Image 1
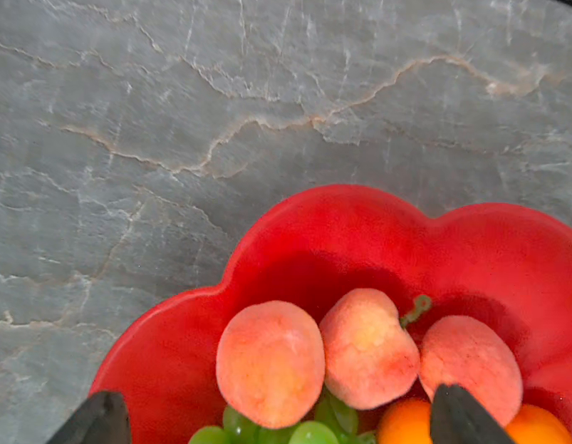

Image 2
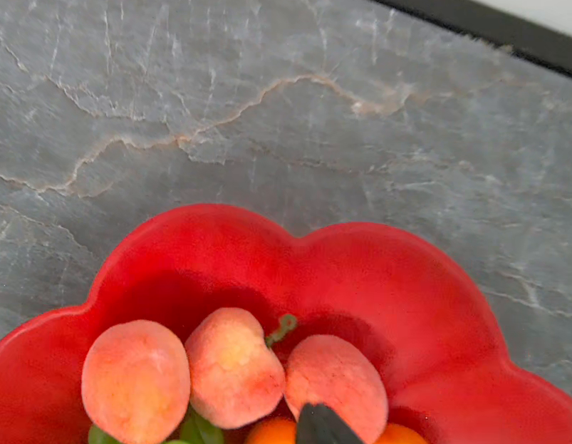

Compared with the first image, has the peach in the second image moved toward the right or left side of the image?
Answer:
left
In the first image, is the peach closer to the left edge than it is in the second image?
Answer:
no
